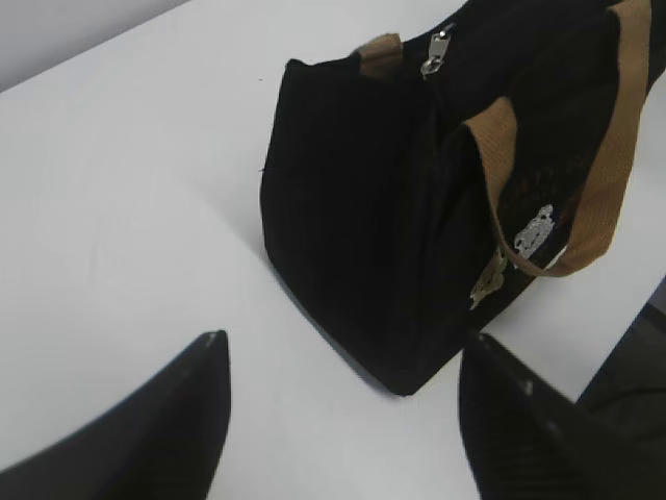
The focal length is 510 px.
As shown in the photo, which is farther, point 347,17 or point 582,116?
point 347,17

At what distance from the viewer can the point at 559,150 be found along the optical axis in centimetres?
22.9

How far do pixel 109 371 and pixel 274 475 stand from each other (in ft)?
0.37

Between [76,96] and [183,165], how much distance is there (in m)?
0.12

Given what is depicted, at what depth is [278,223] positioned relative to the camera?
281 mm

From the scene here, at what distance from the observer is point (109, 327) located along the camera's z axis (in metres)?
0.31

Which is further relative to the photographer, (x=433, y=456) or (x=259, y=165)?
(x=259, y=165)

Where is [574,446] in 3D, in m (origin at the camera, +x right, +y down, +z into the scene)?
(0.034, 0.030, 0.073)

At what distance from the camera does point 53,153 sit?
389 mm

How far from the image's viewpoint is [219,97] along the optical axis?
420 millimetres

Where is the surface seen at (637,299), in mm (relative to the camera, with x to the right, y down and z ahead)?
(183, 39, 313)

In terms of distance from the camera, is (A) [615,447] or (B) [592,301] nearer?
(A) [615,447]

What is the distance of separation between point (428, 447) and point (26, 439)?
0.704ft

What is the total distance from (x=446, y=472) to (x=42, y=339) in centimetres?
24.3

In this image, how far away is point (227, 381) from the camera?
115 mm

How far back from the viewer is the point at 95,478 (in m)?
0.07

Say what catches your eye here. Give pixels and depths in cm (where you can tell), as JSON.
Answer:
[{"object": "tan handle", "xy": [609, 156], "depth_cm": 24.8}, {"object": "black bag", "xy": [364, 208]}, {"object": "white table", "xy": [126, 188], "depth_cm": 36.9}]

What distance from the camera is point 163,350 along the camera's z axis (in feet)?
0.99
